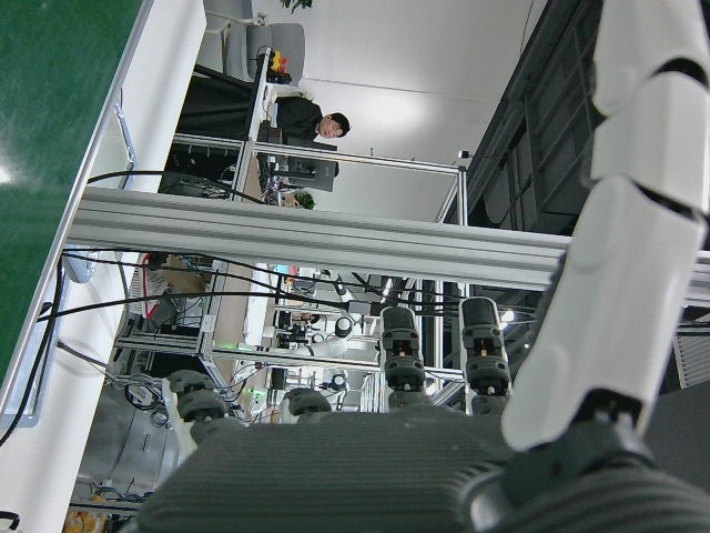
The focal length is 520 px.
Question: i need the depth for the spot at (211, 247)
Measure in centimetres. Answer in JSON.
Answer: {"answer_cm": 56.0}

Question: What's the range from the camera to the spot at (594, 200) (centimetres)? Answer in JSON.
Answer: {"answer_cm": 10.3}

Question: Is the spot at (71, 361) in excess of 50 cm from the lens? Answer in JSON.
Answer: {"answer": true}

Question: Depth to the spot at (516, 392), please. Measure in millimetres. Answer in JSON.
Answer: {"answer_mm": 103}

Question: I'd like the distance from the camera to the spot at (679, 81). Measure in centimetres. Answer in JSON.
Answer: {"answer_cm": 10.7}

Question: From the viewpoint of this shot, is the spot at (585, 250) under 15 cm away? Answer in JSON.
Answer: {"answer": true}

